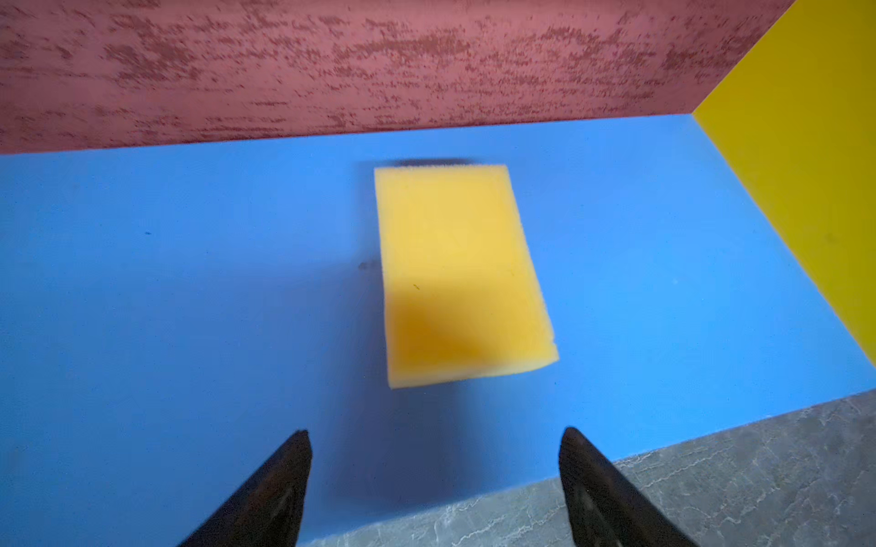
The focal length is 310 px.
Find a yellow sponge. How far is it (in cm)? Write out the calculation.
Pixel: (461, 275)
Opposite edges: (453, 164), (474, 378)
Size in pixels = sqrt((474 - 453)^2 + (378 - 164)^2) = 215 px
Real size ≈ 10.2 cm
Depth = focal length * real size / size in pixels = 310 * 10.2 / 215 = 14.7 cm
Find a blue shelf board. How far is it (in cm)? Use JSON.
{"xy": [189, 283], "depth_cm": 15.3}
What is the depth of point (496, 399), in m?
0.147
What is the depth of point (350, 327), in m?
0.154
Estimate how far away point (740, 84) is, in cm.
21.6
